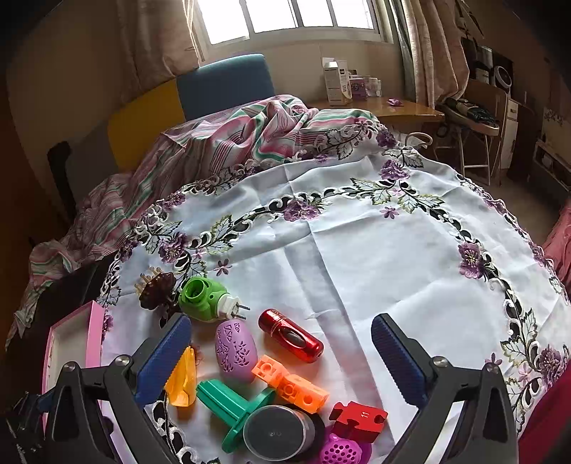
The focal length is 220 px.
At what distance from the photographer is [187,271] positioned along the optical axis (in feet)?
1.031

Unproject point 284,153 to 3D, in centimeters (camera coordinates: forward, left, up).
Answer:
(43.5, -0.8, 20.5)

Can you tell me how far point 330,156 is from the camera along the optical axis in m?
0.421

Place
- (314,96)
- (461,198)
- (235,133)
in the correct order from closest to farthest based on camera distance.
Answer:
(461,198) → (235,133) → (314,96)

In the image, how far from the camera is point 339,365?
0.183 m

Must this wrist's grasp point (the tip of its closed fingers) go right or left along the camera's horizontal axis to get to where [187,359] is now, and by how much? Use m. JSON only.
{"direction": "left", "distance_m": 0.099}

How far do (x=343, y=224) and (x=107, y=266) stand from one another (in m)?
0.495

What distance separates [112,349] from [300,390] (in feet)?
0.920

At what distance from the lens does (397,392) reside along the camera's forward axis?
0.147 metres

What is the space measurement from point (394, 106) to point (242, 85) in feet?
2.168

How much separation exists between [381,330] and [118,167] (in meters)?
1.072

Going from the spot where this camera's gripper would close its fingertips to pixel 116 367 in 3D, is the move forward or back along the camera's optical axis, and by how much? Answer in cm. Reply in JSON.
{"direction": "back", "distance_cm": 7.3}

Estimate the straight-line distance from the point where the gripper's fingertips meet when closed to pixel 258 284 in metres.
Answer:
0.147

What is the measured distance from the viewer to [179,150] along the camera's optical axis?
1.780ft

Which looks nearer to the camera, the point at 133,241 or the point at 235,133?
the point at 133,241

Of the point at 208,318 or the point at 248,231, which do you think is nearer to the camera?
the point at 208,318

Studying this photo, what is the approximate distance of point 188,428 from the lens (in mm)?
155

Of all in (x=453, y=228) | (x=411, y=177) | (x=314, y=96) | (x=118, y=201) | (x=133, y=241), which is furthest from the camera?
(x=314, y=96)

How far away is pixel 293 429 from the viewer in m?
0.103

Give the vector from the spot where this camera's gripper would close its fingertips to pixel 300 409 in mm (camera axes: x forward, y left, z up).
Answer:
(18, -15, -98)

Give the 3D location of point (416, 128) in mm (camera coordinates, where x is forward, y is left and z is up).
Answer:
(745, -619, 550)

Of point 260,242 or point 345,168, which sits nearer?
point 260,242

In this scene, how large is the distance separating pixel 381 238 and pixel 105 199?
0.812m

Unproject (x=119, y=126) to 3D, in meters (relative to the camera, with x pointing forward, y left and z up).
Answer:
(0.649, 0.704, 0.537)

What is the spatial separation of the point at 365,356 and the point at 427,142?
960 mm

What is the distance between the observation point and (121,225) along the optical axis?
0.534 meters

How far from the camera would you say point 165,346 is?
80 millimetres
